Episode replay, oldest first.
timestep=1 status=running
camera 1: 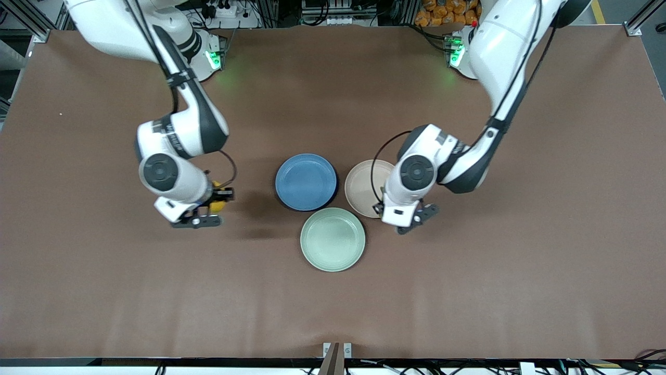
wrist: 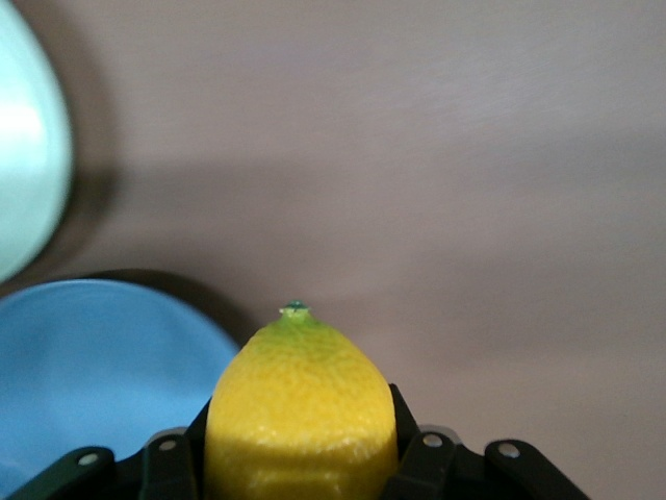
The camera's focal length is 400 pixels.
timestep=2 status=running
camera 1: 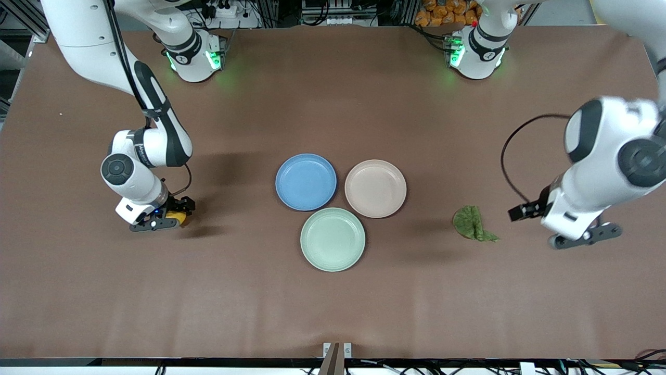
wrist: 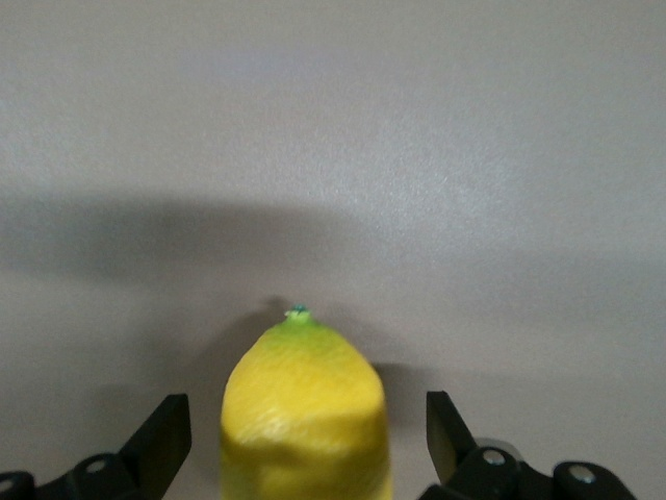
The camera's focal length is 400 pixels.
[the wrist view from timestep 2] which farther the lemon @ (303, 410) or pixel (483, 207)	pixel (483, 207)
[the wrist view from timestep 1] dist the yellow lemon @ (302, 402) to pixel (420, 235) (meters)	0.170
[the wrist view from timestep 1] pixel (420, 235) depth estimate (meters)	0.254
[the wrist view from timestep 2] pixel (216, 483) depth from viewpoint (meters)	0.170
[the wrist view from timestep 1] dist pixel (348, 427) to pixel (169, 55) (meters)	0.217
